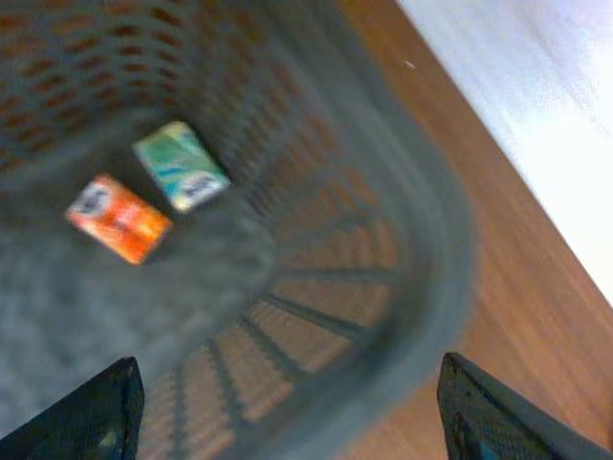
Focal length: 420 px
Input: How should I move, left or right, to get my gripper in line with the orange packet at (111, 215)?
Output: left
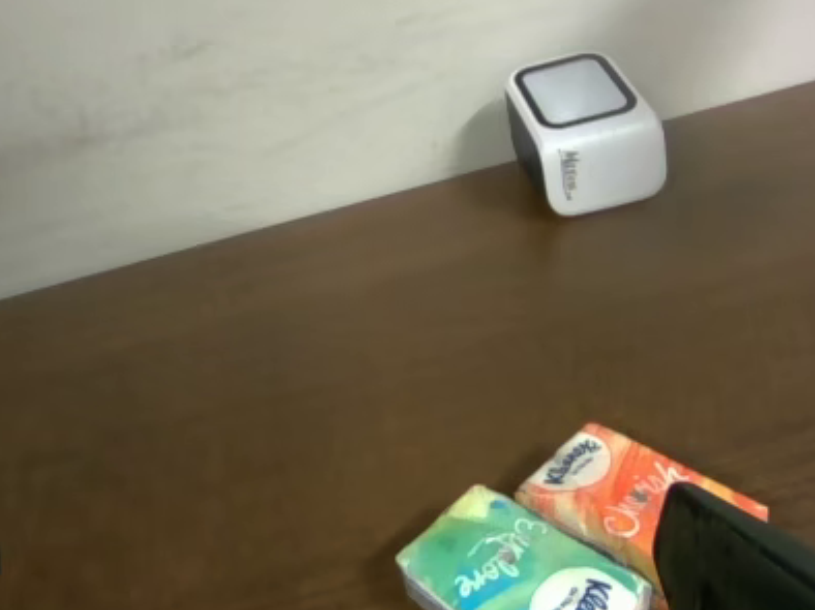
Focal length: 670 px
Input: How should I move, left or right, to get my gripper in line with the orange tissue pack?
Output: right
